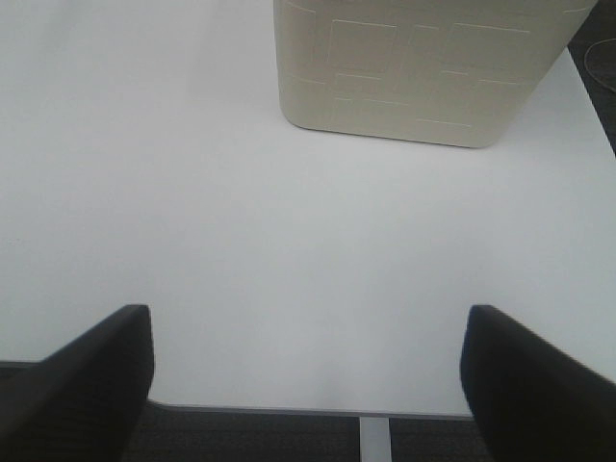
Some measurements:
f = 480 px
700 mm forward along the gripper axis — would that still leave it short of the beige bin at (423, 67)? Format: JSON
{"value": false}
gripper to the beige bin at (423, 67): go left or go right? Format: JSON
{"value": "right"}
